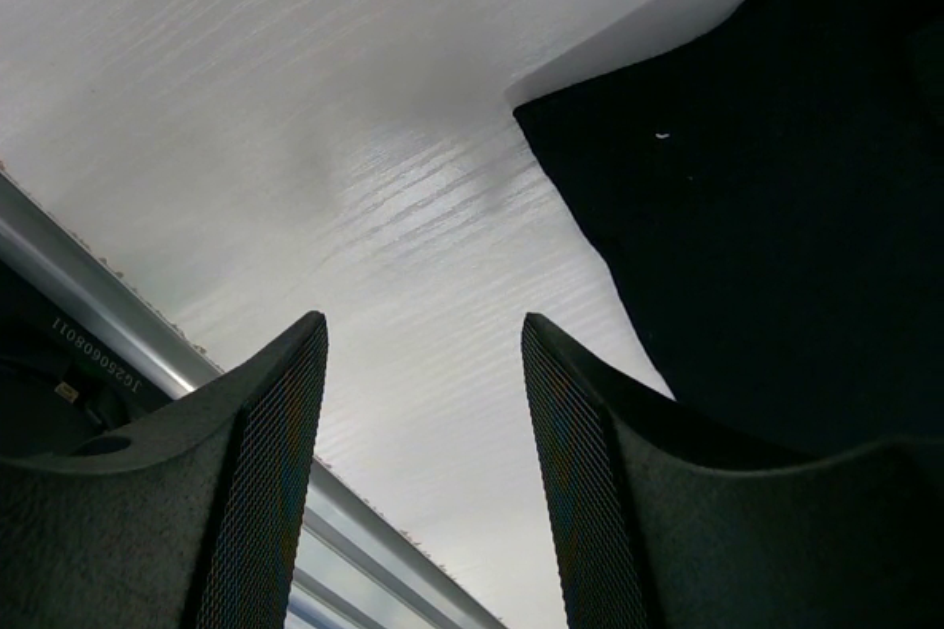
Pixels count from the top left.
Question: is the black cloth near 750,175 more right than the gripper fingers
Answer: Yes

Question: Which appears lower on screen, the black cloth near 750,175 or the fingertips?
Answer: The fingertips.

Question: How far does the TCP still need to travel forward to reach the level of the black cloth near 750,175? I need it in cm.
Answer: 3.6 cm.

